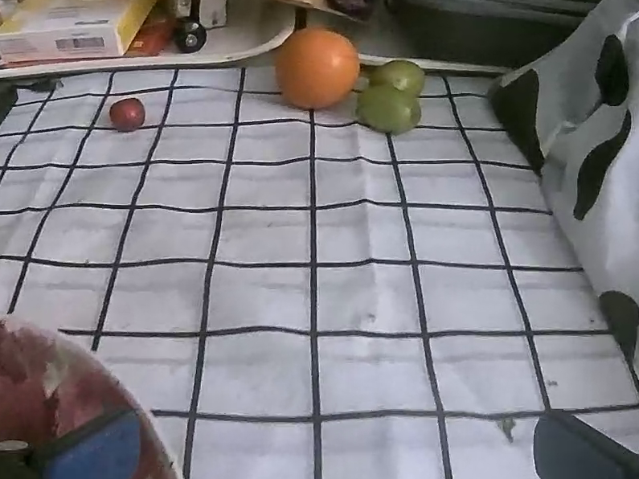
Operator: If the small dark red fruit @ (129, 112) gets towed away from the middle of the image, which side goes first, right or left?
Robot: left
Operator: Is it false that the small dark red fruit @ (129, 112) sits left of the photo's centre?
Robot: no
